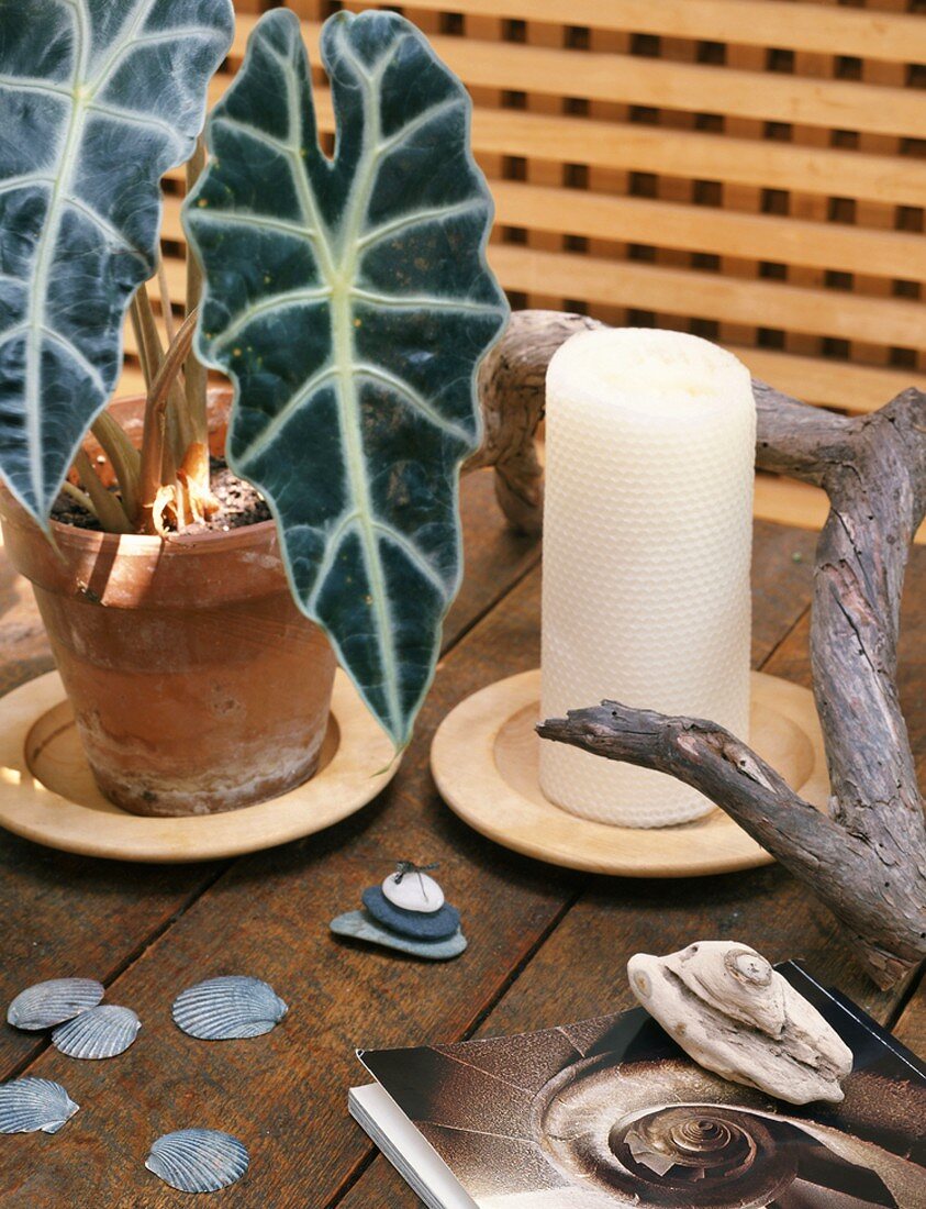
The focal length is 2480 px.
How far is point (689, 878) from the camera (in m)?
0.888
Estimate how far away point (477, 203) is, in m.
0.739
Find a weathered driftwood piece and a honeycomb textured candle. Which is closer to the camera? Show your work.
Weathered driftwood piece: pixel (742, 1020), depth ≈ 78.2 cm
Honeycomb textured candle: pixel (646, 553), depth ≈ 87.3 cm
Comparison: 78.2 < 87.3
Answer: weathered driftwood piece
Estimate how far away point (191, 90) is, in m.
0.746
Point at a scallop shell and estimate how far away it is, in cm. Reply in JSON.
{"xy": [229, 1008], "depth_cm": 82.4}
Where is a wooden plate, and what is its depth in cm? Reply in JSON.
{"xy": [568, 841], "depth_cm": 87.9}
